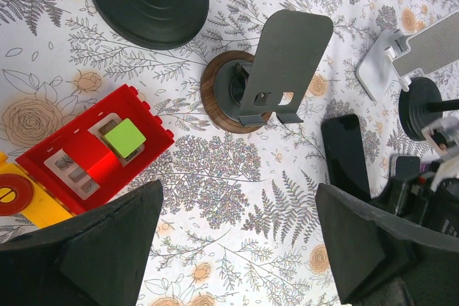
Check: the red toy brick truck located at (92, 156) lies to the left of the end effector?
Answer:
yes
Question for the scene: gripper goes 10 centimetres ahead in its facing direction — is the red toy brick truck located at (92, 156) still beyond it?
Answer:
no
